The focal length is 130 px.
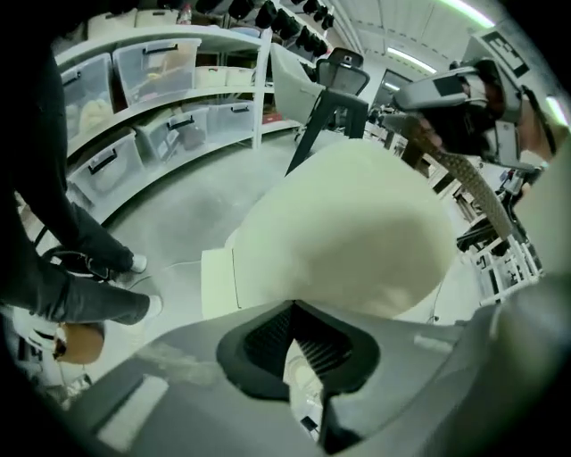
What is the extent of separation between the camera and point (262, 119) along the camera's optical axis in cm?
126.0

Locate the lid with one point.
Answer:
(356, 223)

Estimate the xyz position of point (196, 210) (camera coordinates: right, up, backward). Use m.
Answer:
(-0.545, 0.127, -0.703)

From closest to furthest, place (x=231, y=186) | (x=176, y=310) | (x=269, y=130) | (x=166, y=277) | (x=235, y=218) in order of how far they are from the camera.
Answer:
(x=176, y=310) < (x=166, y=277) < (x=235, y=218) < (x=231, y=186) < (x=269, y=130)

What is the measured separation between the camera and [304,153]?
390 millimetres

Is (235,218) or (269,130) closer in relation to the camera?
(235,218)

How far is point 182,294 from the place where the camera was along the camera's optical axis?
17.79 inches

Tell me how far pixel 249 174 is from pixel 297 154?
69.4cm

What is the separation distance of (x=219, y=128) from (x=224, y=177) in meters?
0.403

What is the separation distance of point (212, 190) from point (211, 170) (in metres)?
0.274

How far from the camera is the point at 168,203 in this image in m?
0.688

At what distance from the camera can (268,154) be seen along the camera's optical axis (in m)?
1.219

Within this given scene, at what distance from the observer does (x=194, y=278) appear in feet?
1.648

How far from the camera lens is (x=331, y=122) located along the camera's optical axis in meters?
1.169

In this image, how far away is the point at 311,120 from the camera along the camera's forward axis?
0.296 metres

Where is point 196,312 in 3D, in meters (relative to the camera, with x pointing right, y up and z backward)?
(-0.367, -0.324, -0.427)

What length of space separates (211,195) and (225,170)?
31.8 cm
